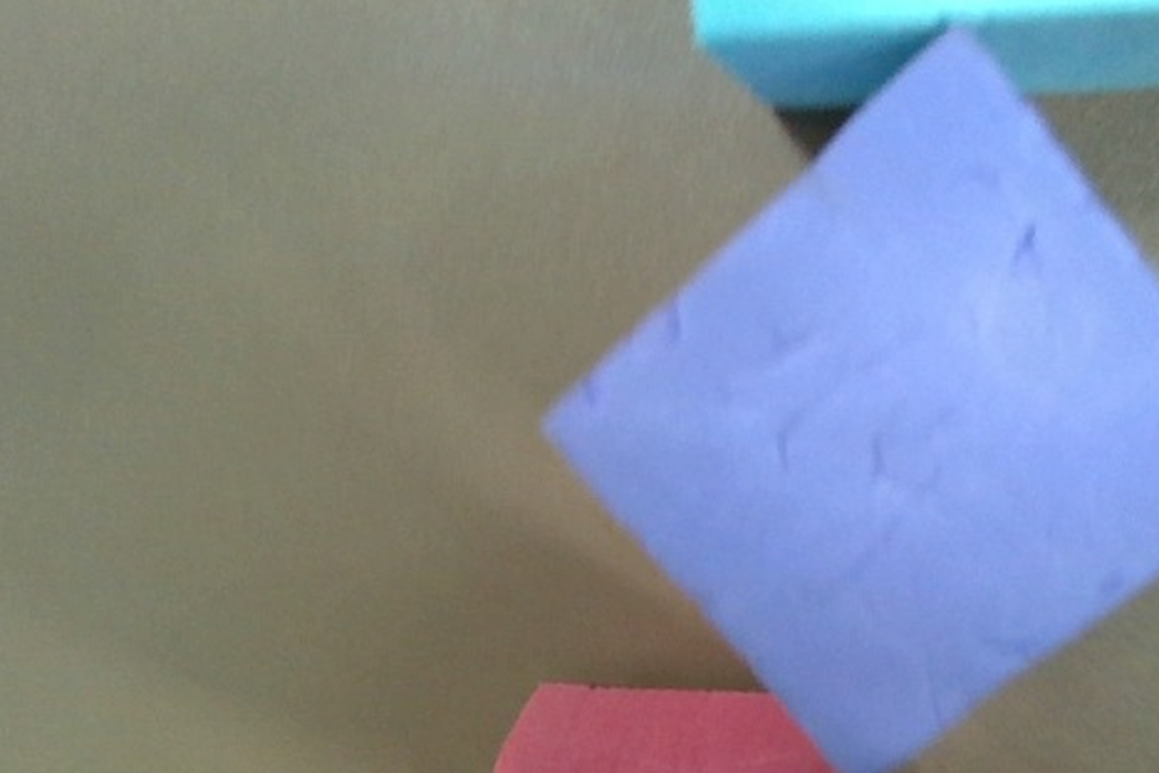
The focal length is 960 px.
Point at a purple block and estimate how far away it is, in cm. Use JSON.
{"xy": [924, 424], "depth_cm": 10.4}
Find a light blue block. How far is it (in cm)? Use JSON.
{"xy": [811, 3], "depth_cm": 9.9}
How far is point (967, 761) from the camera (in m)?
0.177
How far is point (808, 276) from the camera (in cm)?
10.2
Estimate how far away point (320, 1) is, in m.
0.162
